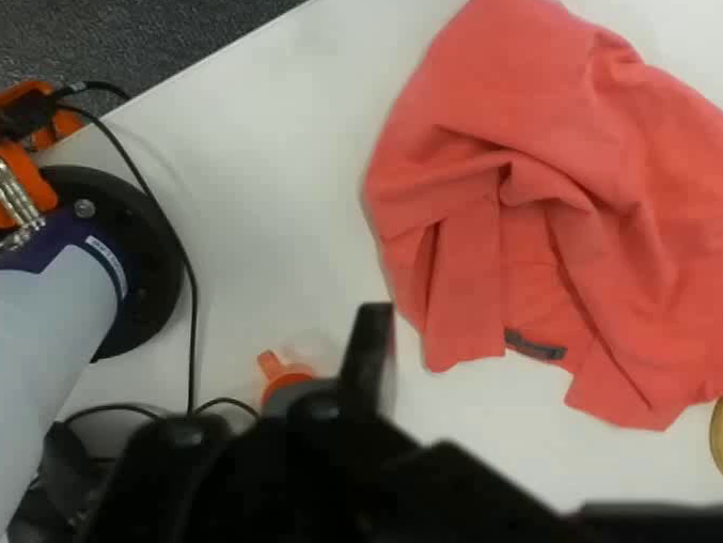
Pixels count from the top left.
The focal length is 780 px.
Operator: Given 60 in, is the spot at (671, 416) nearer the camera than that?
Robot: yes
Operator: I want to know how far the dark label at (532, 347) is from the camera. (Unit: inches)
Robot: 26.2 in
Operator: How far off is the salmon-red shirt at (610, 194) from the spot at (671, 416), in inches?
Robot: 9.3 in
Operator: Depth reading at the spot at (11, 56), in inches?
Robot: 51.8 in
